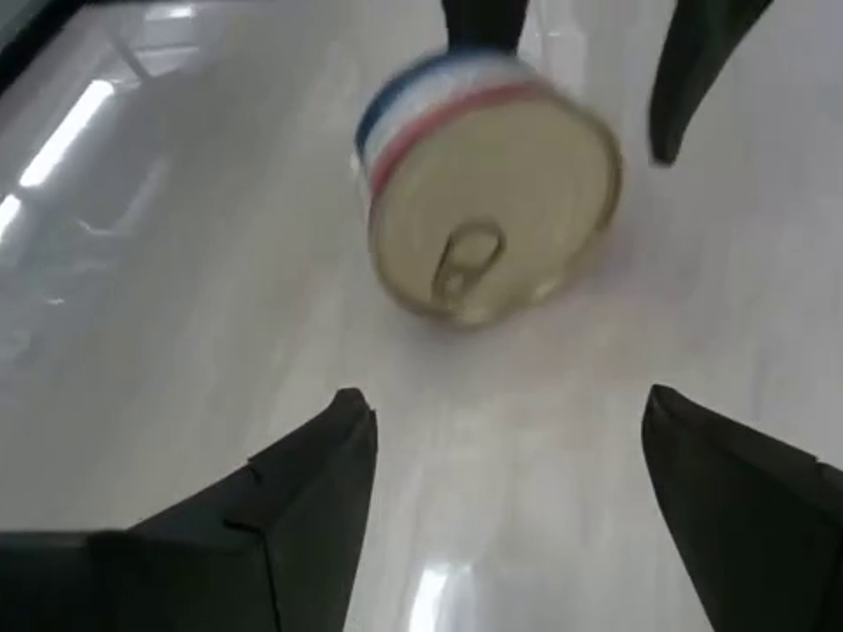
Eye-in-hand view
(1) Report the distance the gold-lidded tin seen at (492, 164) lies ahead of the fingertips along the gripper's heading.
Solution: 8.0 centimetres
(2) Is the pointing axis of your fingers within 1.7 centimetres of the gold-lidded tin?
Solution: no
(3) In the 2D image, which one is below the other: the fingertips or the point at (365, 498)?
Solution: the point at (365, 498)
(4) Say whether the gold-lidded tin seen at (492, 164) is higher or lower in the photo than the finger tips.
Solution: higher
